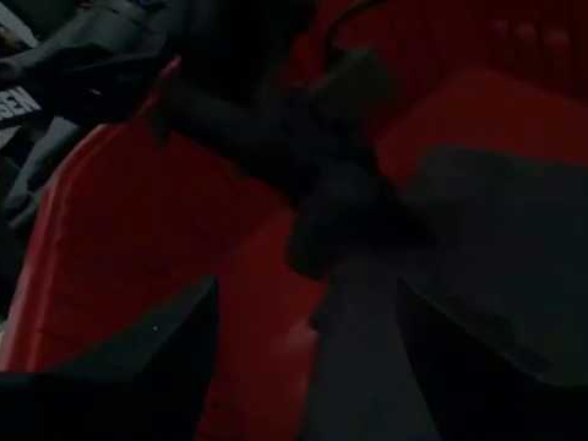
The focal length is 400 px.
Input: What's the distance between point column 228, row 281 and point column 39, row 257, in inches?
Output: About 7.8in
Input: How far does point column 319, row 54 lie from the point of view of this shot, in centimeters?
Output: About 39.0cm
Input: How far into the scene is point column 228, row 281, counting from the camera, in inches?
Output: About 16.8in
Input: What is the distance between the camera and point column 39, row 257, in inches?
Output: About 10.4in
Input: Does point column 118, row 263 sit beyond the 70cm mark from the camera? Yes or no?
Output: No
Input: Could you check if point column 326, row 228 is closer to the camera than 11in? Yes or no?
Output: Yes
